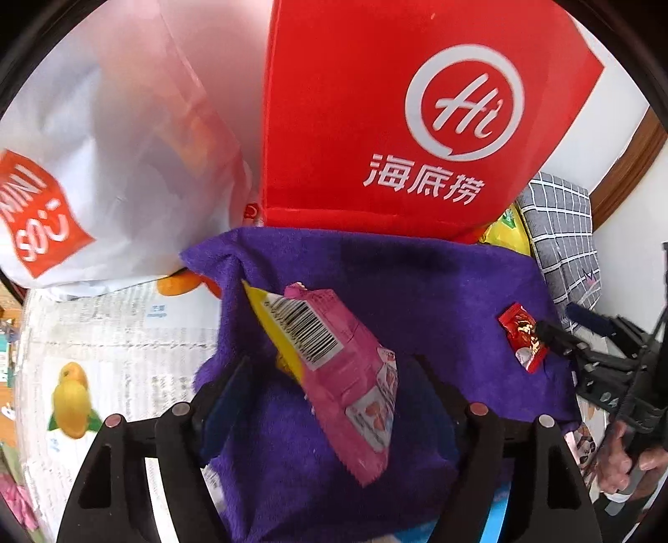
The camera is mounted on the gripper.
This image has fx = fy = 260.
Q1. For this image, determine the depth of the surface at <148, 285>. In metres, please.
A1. Estimated at 0.172 m.

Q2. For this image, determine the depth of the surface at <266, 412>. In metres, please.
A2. Estimated at 0.146 m.

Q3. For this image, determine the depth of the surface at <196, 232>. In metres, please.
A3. Estimated at 0.157 m.

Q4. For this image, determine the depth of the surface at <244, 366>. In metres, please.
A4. Estimated at 0.102 m.

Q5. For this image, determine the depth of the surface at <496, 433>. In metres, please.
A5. Estimated at 0.057 m.

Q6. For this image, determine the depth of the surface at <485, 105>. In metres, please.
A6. Estimated at 0.100 m.

